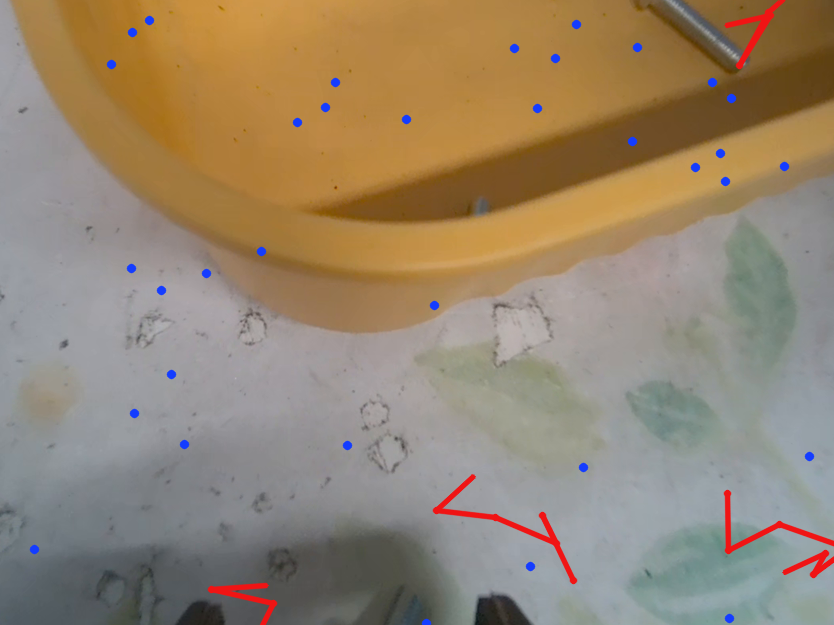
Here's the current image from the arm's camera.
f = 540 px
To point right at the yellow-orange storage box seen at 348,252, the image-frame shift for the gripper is up.
